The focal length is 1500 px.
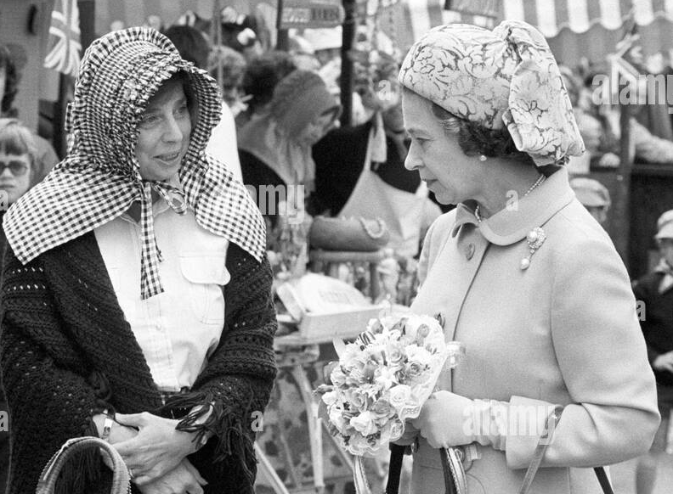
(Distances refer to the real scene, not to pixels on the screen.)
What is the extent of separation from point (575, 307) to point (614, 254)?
0.13 metres

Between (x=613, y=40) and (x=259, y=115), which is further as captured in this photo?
(x=613, y=40)

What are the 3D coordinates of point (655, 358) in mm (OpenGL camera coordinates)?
(1583, -555, -7556)

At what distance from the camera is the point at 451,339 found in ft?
9.75

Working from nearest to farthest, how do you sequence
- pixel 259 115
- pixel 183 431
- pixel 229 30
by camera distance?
pixel 183 431
pixel 259 115
pixel 229 30

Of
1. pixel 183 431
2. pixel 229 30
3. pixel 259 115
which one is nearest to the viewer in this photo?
pixel 183 431

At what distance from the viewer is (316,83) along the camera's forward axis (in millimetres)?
7060

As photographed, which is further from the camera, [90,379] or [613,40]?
[613,40]

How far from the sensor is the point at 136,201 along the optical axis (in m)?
3.35

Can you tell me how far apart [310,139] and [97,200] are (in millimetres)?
3795

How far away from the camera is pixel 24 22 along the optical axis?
7.72 m

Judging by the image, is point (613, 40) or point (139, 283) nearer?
point (139, 283)

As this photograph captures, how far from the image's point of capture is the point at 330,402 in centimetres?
290

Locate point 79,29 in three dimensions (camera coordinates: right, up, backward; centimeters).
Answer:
(-119, 101, -692)

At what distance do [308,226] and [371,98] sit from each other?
137 centimetres

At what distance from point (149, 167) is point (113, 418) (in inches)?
22.1

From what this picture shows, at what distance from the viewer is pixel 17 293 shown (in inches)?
130

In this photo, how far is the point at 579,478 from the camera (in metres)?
2.92

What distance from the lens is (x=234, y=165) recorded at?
5.62 m

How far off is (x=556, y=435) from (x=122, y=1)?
4661mm

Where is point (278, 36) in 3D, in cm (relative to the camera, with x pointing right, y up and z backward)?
(-35, 128, -912)

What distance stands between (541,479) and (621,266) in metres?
0.43

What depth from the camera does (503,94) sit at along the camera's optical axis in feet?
9.30
